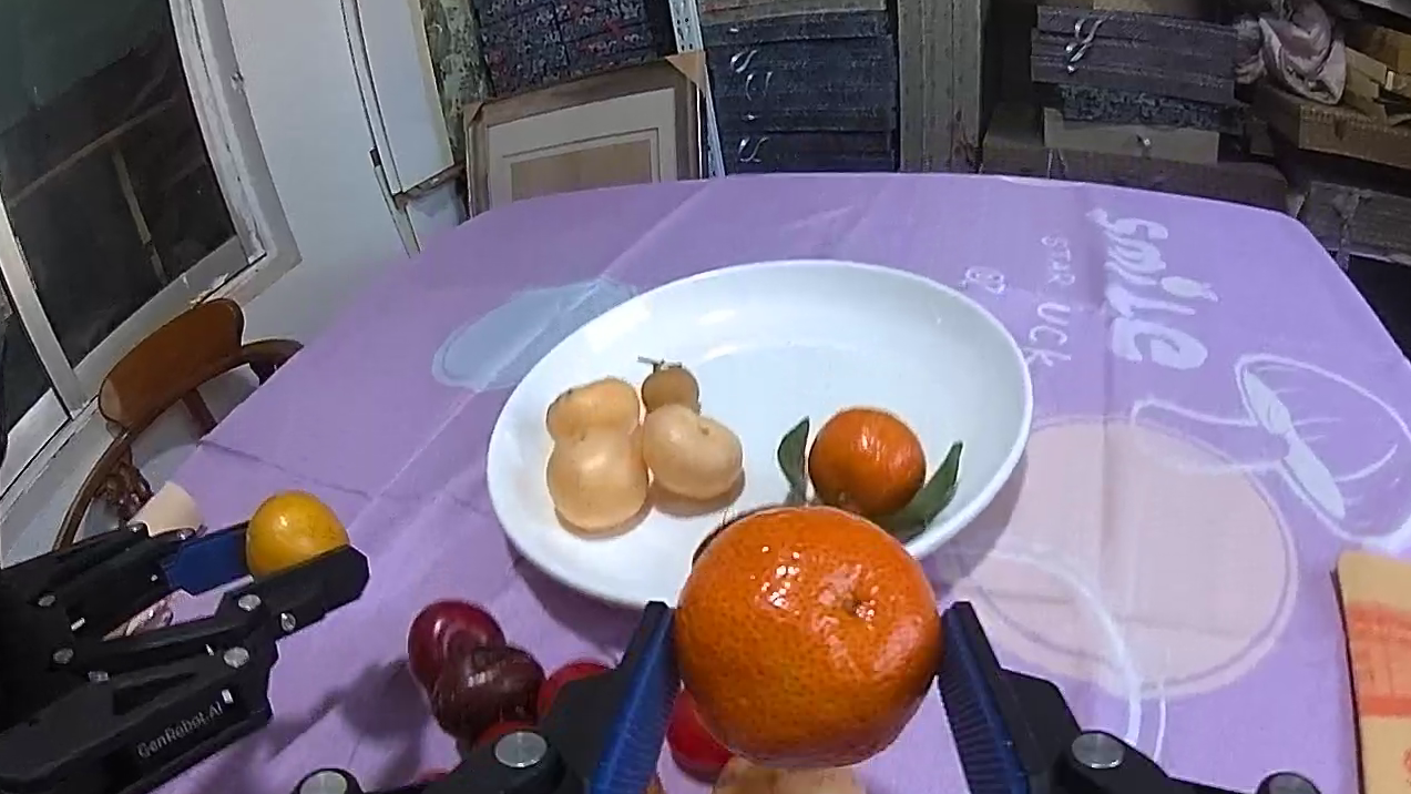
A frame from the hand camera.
| the pale yellow fruit at column 691, row 455 to the white dish at column 783, row 344 dist | 139 millimeters |
| nearer the camera, the white dish or the pale yellow fruit at column 691, row 455 | The pale yellow fruit |
| the orange at column 807, row 624 measured width | 46 millimeters |
